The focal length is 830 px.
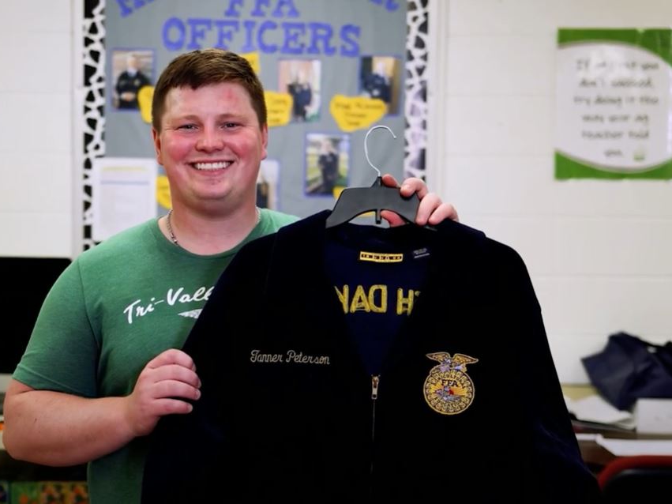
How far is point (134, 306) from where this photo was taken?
4.56 feet

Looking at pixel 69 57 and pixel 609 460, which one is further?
pixel 69 57

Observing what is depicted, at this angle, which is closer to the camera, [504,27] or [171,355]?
[171,355]

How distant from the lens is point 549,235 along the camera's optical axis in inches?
116

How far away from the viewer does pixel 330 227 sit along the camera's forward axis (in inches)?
55.0

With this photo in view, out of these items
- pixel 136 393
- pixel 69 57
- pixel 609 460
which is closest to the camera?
pixel 136 393

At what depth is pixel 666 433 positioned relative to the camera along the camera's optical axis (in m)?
2.65

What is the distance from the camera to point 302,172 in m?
2.86

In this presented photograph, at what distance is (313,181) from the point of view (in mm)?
2865

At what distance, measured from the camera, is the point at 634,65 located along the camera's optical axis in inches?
115

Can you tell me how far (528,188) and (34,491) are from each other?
1.89m

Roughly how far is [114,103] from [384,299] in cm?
173

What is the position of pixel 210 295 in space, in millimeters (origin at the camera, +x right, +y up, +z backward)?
(-205, -72, -1351)

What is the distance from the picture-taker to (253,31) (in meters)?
2.82

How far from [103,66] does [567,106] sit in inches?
62.5

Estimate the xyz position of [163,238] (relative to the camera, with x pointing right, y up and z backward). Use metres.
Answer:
(-0.30, 0.02, -1.43)

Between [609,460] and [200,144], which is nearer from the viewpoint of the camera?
[200,144]

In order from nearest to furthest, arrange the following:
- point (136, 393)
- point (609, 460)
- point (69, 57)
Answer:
point (136, 393)
point (609, 460)
point (69, 57)

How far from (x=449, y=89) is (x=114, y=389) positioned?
1.85 metres

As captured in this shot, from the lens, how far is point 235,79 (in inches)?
54.2

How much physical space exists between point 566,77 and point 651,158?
40 centimetres

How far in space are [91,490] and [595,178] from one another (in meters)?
2.10

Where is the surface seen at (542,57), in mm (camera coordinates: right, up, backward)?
(703, 664, -2901)
